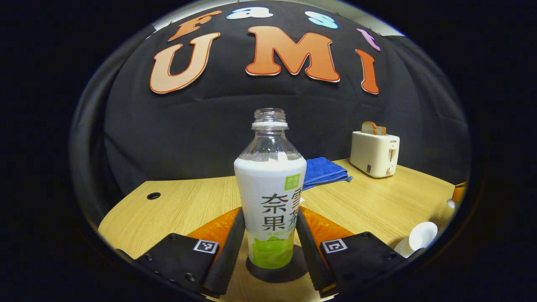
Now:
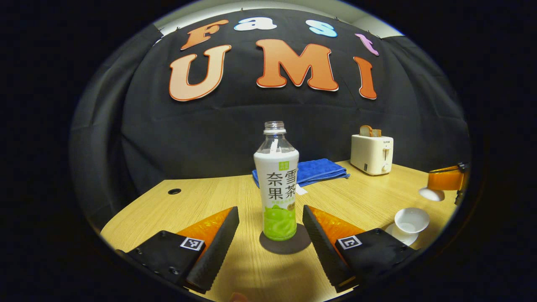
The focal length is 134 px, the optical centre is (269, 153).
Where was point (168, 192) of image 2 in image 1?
[147, 196]
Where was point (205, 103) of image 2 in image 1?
[187, 95]
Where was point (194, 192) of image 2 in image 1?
[174, 197]
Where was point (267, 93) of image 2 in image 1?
[258, 82]
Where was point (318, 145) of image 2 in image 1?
[315, 142]
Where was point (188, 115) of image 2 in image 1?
[169, 108]
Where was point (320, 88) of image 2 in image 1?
[320, 78]
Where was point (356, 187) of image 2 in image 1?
[358, 192]
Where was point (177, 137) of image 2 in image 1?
[157, 134]
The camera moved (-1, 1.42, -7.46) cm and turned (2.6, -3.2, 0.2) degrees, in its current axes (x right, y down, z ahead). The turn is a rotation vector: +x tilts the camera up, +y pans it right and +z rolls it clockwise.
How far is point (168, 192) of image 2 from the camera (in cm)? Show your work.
In image 1: (147, 196)
Lens distortion: too large to triangulate
Estimated depth ≈ 37.6 cm
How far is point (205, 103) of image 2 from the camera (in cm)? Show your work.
In image 1: (187, 95)
Lens distortion: too large to triangulate
Estimated depth ≈ 46.1 cm
